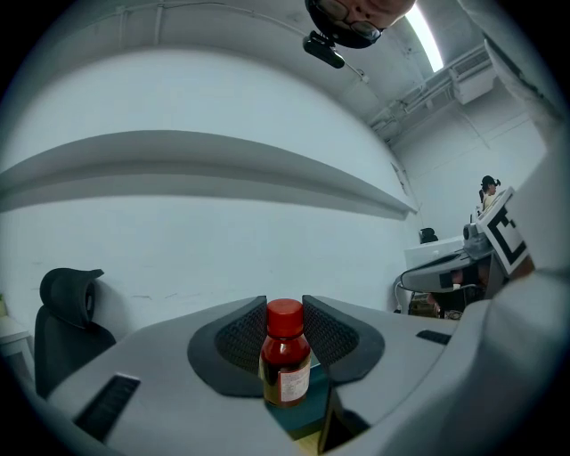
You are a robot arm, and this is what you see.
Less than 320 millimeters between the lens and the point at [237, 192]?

No.

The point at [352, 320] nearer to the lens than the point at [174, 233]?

Yes.

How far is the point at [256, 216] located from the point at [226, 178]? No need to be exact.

Around 206 millimeters.

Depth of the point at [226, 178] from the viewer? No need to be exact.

Around 513 millimeters.

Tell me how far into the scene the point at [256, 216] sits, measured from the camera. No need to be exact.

Around 536 millimeters.

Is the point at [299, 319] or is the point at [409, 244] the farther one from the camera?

The point at [409, 244].

